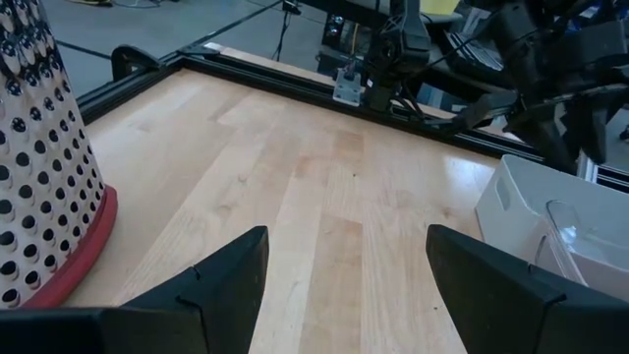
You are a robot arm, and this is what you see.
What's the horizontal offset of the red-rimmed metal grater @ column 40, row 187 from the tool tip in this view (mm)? left: 170
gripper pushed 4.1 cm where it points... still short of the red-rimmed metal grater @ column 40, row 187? Yes
